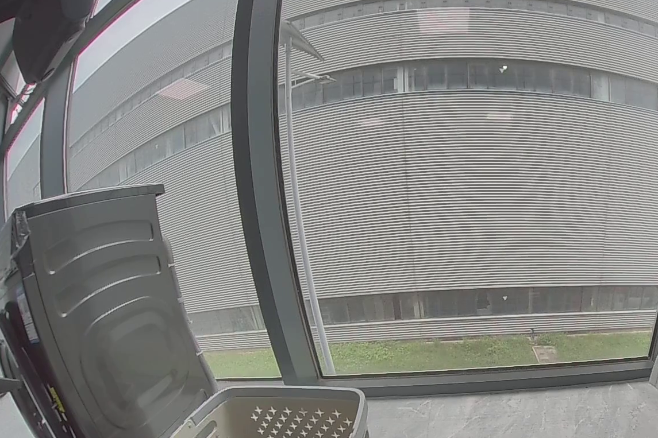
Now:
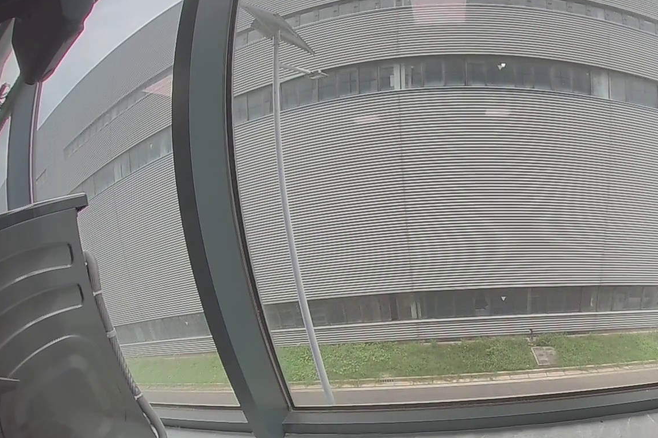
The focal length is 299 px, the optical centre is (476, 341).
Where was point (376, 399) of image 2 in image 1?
[395, 368]
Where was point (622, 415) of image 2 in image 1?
[604, 383]
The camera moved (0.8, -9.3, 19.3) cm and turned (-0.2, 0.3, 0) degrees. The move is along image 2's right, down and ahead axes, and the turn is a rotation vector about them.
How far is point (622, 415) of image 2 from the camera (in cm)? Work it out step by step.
In image 1: (604, 383)
Lens distortion: too large to triangulate
Depth by eye: about 97.5 cm
